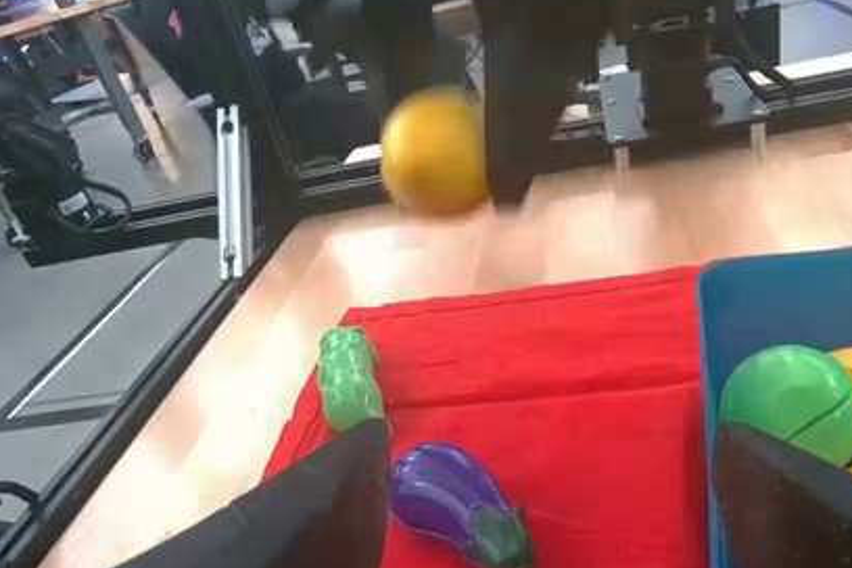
> Would it be false to say the green ball is to the left of the purple eggplant from the camera's view?
Yes
> If the two vertical halves of the frame changed places, would the green ball be found to the right of the centre line?
No
> Printing this photo line by line beginning at the top, would the purple eggplant start printing earlier than the green ball?
No
